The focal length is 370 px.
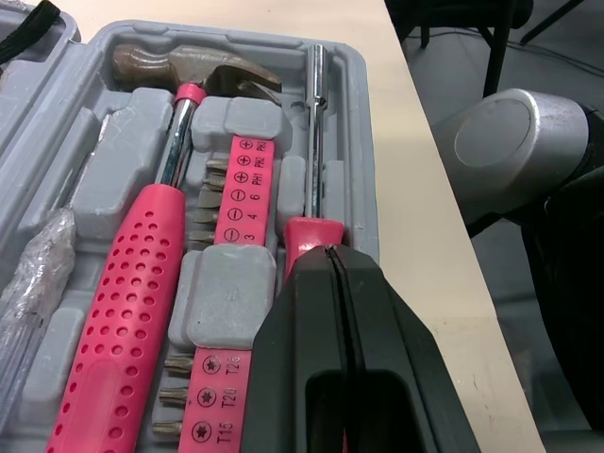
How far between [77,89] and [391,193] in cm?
13.1

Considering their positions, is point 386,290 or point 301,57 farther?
point 301,57

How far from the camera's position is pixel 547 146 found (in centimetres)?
24.4

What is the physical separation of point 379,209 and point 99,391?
0.109m

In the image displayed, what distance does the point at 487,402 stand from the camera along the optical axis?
4.58 inches

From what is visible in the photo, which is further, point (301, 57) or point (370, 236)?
point (301, 57)

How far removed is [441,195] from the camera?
0.154m

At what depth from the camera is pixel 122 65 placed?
0.157m

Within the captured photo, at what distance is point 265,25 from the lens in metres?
0.201

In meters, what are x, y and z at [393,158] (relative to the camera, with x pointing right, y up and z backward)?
(0.039, 0.031, -0.160)

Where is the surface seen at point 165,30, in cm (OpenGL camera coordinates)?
(-6.1, 8.9, -16.3)

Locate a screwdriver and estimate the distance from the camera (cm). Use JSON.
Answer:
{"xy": [316, 124], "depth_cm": 14.8}

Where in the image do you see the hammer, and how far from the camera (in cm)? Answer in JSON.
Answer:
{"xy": [142, 282], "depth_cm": 10.6}

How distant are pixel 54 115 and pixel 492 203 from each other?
0.897 feet

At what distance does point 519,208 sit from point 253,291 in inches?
9.55

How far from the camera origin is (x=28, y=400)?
0.318 ft

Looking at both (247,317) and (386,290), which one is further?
(247,317)

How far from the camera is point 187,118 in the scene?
5.68 inches

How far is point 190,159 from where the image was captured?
139 millimetres
